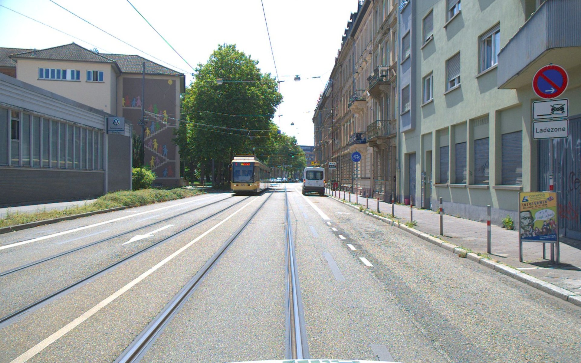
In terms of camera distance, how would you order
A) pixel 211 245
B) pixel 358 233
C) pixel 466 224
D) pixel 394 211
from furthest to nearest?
1. pixel 394 211
2. pixel 466 224
3. pixel 358 233
4. pixel 211 245

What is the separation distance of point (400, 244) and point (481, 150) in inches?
283

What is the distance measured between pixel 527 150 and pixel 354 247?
6.07 m

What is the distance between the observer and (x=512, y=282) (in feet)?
25.3

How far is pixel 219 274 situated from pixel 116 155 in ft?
109

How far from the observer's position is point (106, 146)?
118 ft

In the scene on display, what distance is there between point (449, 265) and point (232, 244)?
5.06 m

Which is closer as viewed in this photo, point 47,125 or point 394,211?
point 394,211

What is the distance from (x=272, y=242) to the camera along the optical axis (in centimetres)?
1211

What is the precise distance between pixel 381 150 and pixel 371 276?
90.2ft

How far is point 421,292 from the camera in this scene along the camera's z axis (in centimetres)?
681

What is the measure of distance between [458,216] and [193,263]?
13.1 metres

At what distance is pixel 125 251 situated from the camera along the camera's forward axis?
399 inches

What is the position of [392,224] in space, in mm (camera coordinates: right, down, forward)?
(3536, 1600, 17734)

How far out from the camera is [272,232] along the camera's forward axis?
14.5 m

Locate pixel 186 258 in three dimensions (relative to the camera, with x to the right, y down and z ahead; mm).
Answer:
(-2090, 1467, 9427)

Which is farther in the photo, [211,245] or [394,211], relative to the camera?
[394,211]

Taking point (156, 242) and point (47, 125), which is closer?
point (156, 242)

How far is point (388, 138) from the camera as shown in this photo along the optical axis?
3170cm

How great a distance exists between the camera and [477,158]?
1787 centimetres

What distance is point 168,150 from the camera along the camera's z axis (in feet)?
206

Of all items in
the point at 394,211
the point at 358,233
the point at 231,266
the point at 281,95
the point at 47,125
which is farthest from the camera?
the point at 281,95

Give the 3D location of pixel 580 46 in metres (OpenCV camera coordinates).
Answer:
(5.67, -2.51, 9.72)
